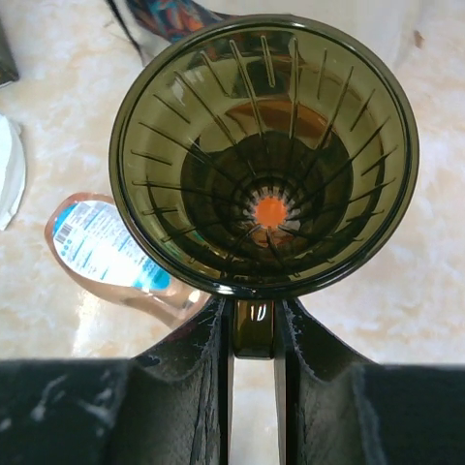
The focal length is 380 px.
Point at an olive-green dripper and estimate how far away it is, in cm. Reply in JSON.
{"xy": [264, 149], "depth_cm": 16.8}
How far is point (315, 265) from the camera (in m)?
0.119
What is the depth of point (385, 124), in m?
0.129
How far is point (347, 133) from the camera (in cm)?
14.5
